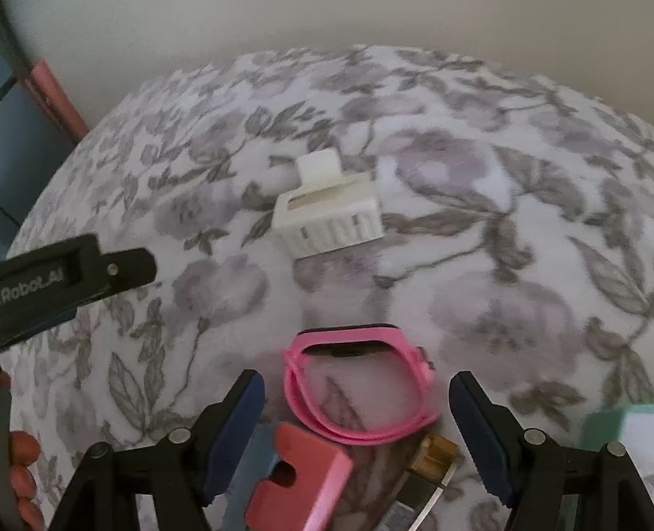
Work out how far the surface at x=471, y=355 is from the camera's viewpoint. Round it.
12 centimetres from the camera.
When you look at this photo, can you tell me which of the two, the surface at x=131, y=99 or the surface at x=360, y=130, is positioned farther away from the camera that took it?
The surface at x=131, y=99.
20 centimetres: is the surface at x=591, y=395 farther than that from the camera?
No.
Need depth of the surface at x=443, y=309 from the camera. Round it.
Estimated at 14 centimetres.
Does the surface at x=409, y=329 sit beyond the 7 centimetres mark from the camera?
Yes.
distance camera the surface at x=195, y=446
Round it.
It's roughly 7 centimetres from the lens.
